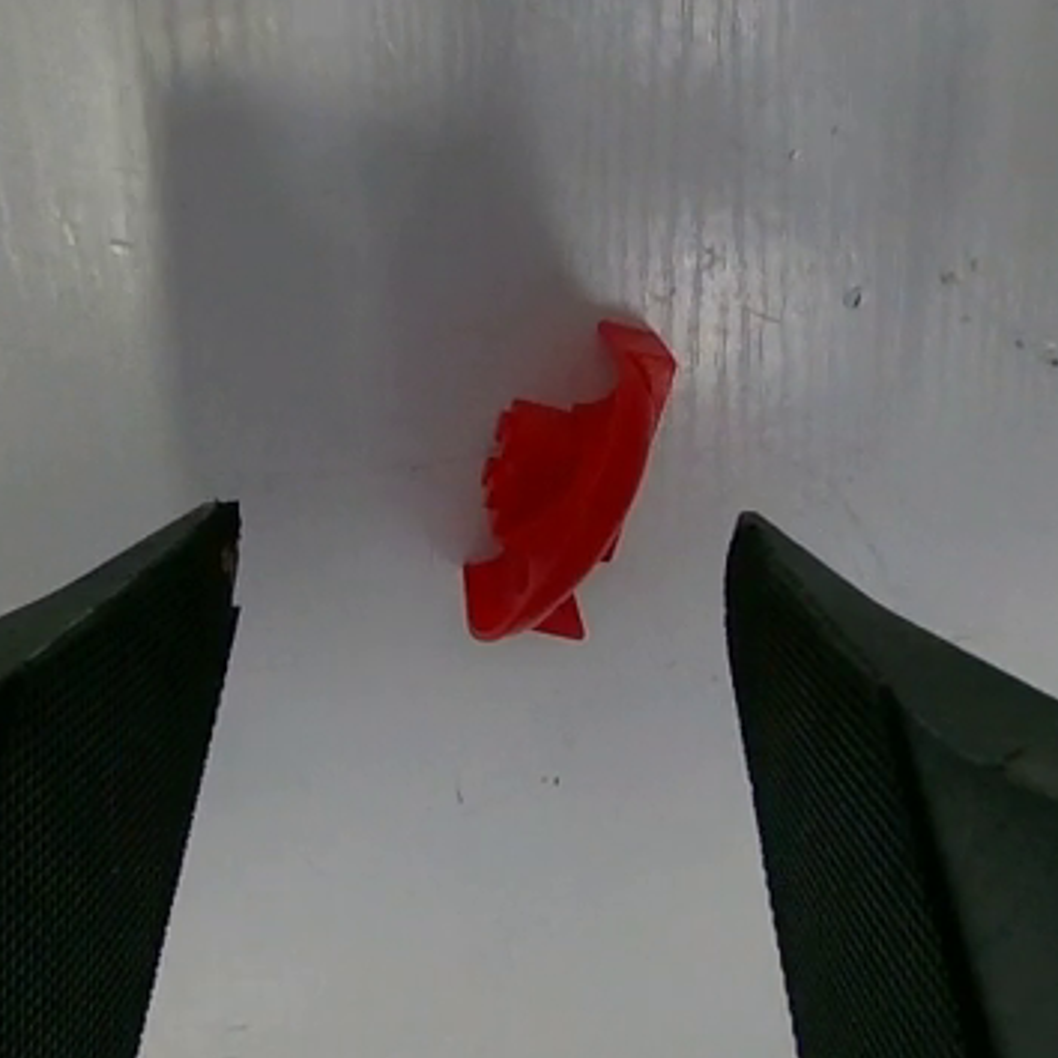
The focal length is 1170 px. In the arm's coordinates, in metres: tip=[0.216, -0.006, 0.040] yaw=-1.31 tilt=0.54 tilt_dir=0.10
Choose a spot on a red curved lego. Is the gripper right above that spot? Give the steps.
Red curved lego: pixel (569, 494)
Where the gripper would land: (465, 422)
Gap right in the picture ≈ 0.015 m
Gap up in the picture ≈ -0.006 m
Picture right, in the arm's axes = (cos(yaw), sin(yaw)) = (cos(-1.31), sin(-1.31)) = (0.258, -0.966)
Picture up, in the arm's axes = (-sin(yaw), cos(yaw)) = (0.966, 0.258)
Move = gap right × picture right + gap up × picture up = 0.015 × (0.258, -0.966) + (-0.006) × (0.966, 0.258) = (-0.002, -0.016) m
Target = tip + move = (0.216, -0.006) + (-0.002, -0.016) = (0.214, -0.022) m
Length of the move = √((-0.002)² + (-0.016)²) = 0.016 m
Lined up (within 0.02 m)? 0.016 < 0.02, so yes
